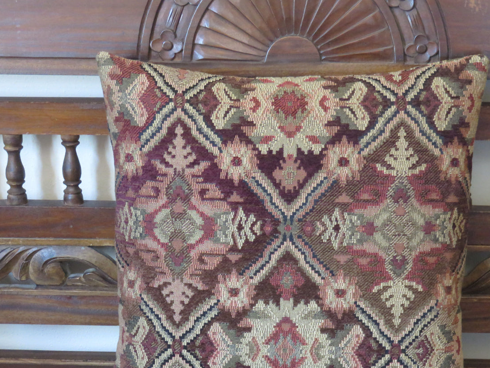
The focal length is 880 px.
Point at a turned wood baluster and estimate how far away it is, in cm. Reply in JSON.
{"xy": [72, 171], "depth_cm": 115.3}
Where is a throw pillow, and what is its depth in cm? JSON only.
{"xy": [291, 243], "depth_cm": 100.5}
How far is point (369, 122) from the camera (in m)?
0.995
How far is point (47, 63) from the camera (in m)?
1.124
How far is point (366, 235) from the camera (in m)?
0.999
